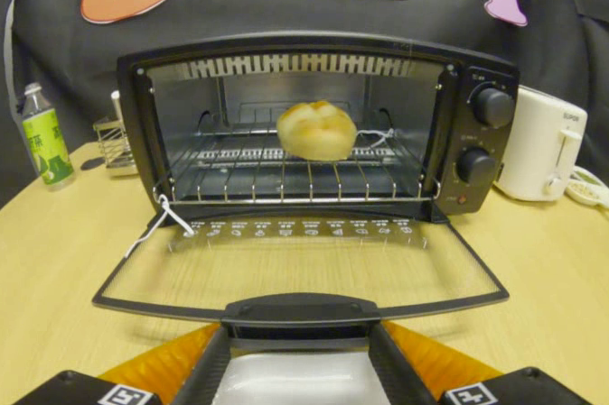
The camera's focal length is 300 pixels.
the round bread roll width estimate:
0.06 m.
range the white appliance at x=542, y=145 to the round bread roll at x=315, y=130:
0.28 m.
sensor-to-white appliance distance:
0.25 m.
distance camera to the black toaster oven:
0.20 m.
